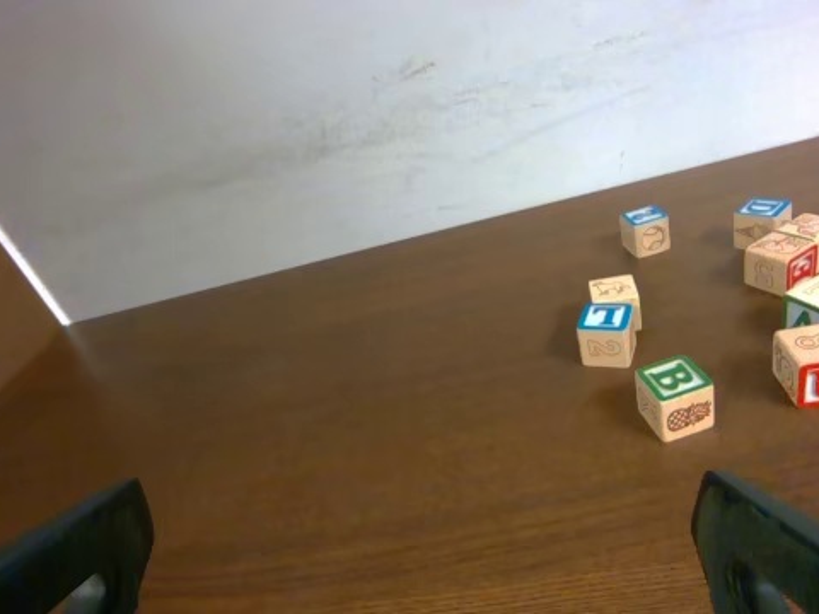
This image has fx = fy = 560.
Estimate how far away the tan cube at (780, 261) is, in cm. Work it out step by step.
Actual size ≈ 4.4 cm
Endpoints: (780, 232), (780, 294)
Apparent size = 294 - 232 = 62 px
Distance = focal length × actual size / apparent size = 560 × 4.4 / 62 = 39.7 cm
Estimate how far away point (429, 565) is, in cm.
27.9
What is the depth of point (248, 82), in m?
0.557
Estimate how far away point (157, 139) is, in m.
0.589
